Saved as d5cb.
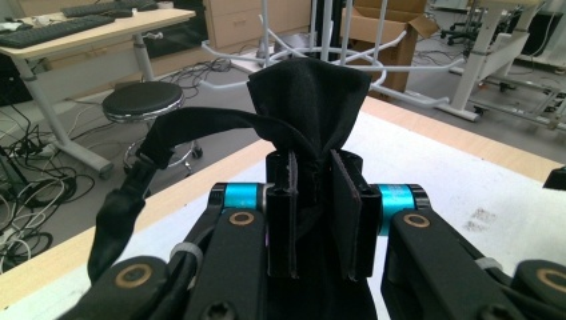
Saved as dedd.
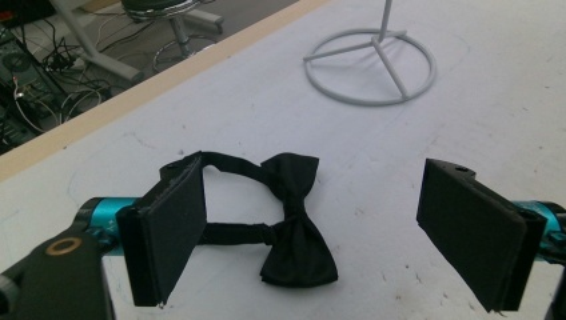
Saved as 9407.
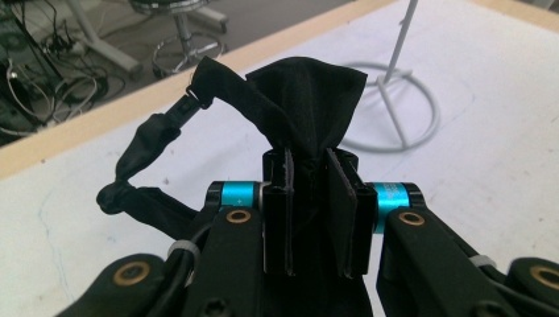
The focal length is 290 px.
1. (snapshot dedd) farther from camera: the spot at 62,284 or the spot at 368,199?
the spot at 368,199
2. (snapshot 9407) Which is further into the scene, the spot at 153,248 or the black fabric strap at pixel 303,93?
the spot at 153,248
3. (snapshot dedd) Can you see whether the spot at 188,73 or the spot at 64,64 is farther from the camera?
the spot at 64,64
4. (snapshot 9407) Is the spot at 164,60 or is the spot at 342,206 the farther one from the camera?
the spot at 164,60
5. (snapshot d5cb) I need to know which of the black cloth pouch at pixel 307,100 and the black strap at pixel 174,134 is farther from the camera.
the black strap
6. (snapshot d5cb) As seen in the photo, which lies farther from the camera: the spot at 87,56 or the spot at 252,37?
the spot at 252,37
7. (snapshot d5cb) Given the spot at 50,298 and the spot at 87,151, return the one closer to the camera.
the spot at 50,298
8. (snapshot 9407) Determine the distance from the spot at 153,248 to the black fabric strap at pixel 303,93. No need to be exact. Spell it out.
eighteen centimetres
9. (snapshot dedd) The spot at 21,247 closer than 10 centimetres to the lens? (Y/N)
N
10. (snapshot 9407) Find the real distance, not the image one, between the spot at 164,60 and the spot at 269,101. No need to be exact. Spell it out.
one hundred forty-three centimetres
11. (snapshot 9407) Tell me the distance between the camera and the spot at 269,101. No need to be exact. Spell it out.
nine centimetres
